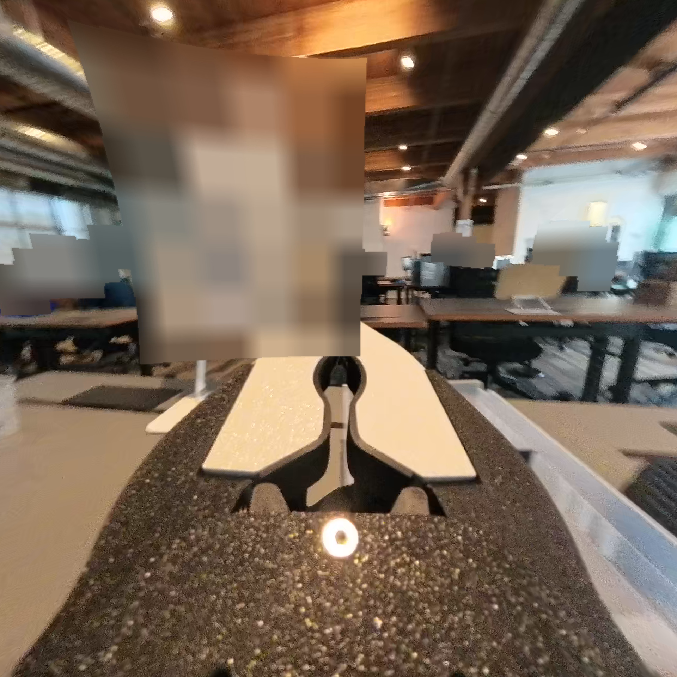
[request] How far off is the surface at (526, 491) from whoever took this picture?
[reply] 6.2 cm
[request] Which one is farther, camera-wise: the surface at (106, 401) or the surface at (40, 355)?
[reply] the surface at (40, 355)
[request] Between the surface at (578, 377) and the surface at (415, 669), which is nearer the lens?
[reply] the surface at (415, 669)
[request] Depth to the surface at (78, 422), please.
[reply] 56.2 cm
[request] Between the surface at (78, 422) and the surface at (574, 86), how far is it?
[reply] 412.4 cm
